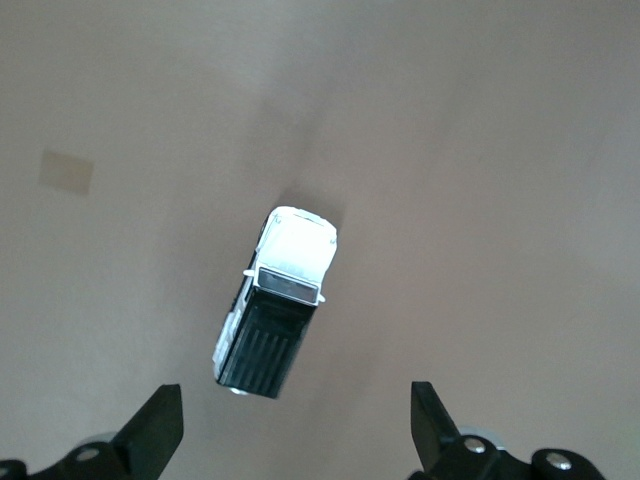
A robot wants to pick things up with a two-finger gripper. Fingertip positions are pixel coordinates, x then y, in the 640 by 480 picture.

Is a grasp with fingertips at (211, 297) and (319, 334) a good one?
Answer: Yes

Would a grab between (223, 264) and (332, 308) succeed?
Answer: Yes

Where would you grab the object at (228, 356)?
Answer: [[228, 281], [328, 310]]

